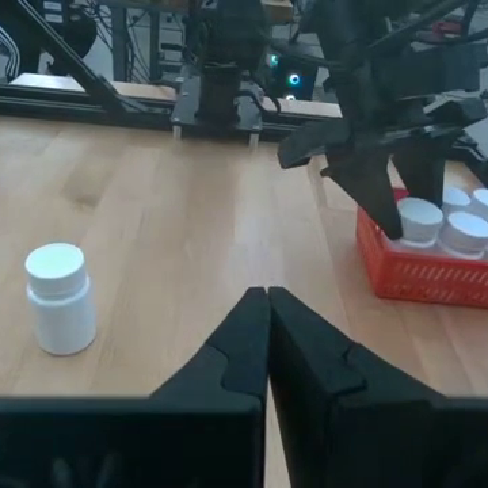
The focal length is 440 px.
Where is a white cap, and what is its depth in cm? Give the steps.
Position in the image: (56, 269)
Edge pixels: (27, 272), (85, 265)
Size in the image = sqrt((85 - 27)^2 + (272 - 265)^2) = 58 px
Physical size: about 3.4 cm
Depth = focal length * physical size / size in the image = 440 * 3.4 / 58 = 25.8 cm
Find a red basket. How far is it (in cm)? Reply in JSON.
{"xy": [433, 278], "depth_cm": 36.1}
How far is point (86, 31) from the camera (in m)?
1.995
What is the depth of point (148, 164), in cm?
54.5
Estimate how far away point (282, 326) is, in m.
0.085
